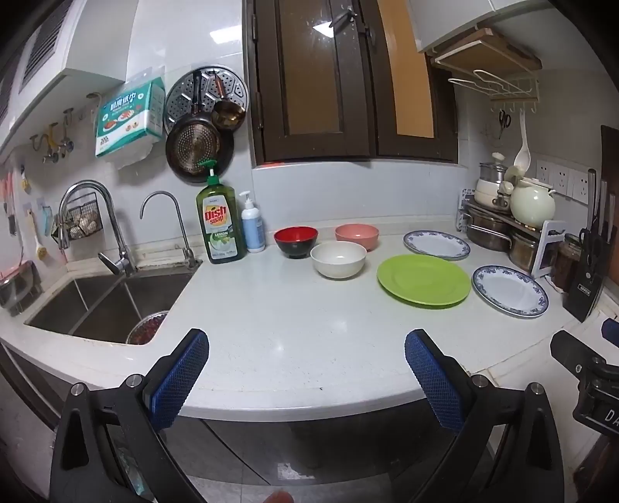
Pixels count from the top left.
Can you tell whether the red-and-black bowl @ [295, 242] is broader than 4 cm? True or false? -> True.
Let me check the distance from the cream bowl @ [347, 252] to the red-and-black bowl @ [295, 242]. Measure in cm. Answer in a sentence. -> The straight-line distance between the cream bowl @ [347, 252] and the red-and-black bowl @ [295, 242] is 12.8 cm.
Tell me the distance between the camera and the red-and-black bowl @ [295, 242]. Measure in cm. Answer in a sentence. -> The camera sees the red-and-black bowl @ [295, 242] at a depth of 57.3 cm.
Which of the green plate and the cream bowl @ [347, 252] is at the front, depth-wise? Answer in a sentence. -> Of the green plate and the cream bowl @ [347, 252], the one in front from the camera's view is the green plate.
